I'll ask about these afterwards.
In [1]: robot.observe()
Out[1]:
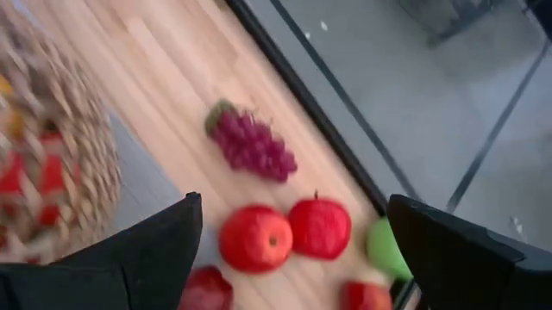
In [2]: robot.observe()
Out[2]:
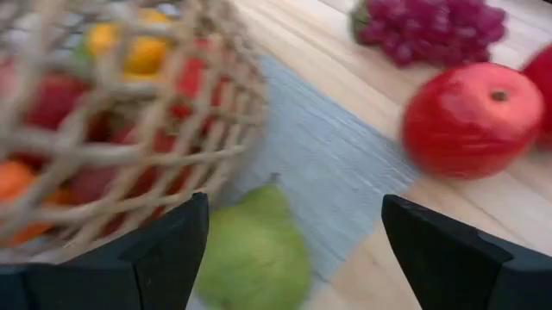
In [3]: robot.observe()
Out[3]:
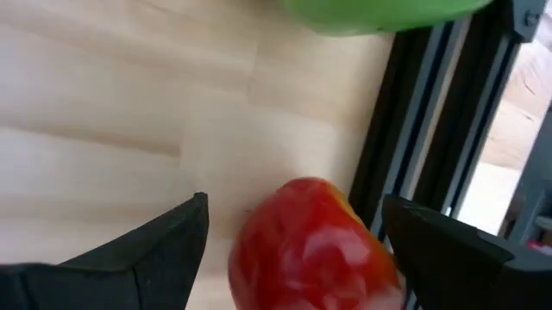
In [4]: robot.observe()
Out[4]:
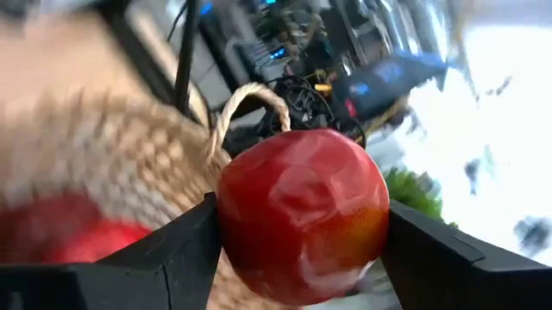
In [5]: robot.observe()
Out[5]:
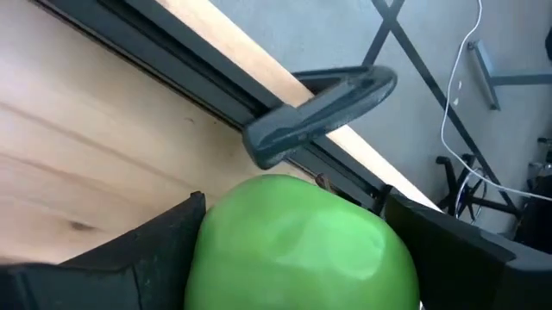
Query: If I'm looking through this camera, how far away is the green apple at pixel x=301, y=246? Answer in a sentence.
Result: The distance between the lens and the green apple at pixel x=301, y=246 is 7.4 cm.
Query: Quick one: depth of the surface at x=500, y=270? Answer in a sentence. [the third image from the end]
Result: The surface at x=500, y=270 is at a depth of 5.9 cm.
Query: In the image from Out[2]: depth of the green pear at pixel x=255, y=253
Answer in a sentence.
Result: From where the picture was taken, the green pear at pixel x=255, y=253 is about 15.0 cm away.
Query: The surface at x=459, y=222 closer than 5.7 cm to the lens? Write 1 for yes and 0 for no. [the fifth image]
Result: 0
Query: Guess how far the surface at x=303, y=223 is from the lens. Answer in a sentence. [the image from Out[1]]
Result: The range from the camera to the surface at x=303, y=223 is 31.3 cm.
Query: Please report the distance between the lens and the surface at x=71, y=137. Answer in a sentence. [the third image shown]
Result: The distance between the lens and the surface at x=71, y=137 is 8.9 cm.
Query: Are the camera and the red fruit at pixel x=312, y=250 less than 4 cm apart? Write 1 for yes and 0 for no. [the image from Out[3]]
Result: 0
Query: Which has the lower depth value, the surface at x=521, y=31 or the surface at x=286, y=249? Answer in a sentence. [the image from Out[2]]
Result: Of the surface at x=521, y=31 and the surface at x=286, y=249, nearest the camera position is the surface at x=286, y=249.
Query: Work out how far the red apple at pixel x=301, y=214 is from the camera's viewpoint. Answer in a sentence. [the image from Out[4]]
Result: The estimated depth of the red apple at pixel x=301, y=214 from the camera is 8.1 cm.
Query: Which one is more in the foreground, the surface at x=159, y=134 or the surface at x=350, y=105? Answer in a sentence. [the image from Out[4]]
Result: Of the surface at x=159, y=134 and the surface at x=350, y=105, the shallower in depth is the surface at x=159, y=134.
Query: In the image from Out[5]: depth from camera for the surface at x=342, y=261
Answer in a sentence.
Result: The estimated depth of the surface at x=342, y=261 from the camera is 7.4 cm.
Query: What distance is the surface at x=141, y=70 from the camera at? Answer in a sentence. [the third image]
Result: As far as I can tell, the surface at x=141, y=70 is 9.4 cm from the camera.
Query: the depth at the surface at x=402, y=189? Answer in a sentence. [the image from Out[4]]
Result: The surface at x=402, y=189 appears at a camera distance of 51.3 cm.
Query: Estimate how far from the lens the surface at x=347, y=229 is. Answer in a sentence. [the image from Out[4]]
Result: As far as I can tell, the surface at x=347, y=229 is 8.3 cm from the camera.
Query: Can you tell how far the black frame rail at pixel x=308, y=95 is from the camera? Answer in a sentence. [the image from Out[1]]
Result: As far as I can tell, the black frame rail at pixel x=308, y=95 is 44.2 cm from the camera.
